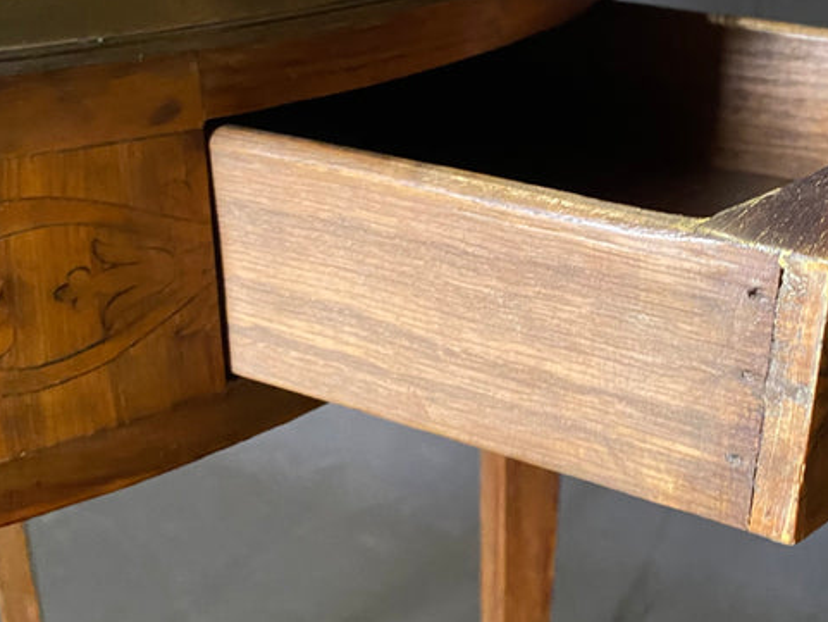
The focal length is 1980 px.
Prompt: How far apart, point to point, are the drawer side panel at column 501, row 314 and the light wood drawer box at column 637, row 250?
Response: 4.9 centimetres

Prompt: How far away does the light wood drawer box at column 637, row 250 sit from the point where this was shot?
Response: 50.7 centimetres

